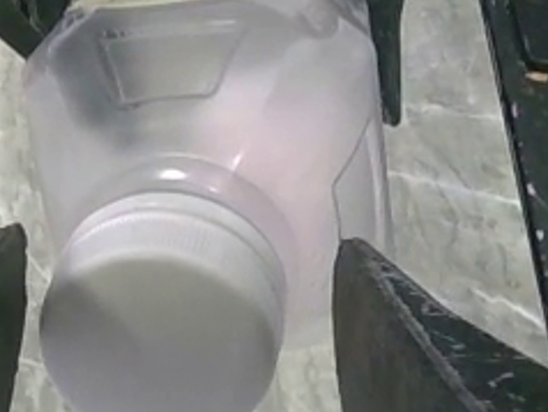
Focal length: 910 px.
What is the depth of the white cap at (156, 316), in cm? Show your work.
Physical span ≈ 3.7 cm
Edge pixels: (52, 290), (280, 347)
Span in the image = sqrt((280 - 52)^2 + (347 - 290)^2) = 235 px
Distance = focal length * physical span / span in the image = 910 * 3.7 / 235 = 14.3 cm
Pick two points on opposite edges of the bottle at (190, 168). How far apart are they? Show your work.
Physical span ≈ 7.3 cm
Edge pixels: (37, 180), (384, 154)
Span in the image = sqrt((384 - 37)^2 + (180 - 154)^2) = 348 px
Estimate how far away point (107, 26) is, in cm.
18.7
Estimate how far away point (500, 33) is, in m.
0.421
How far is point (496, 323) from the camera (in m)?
0.371
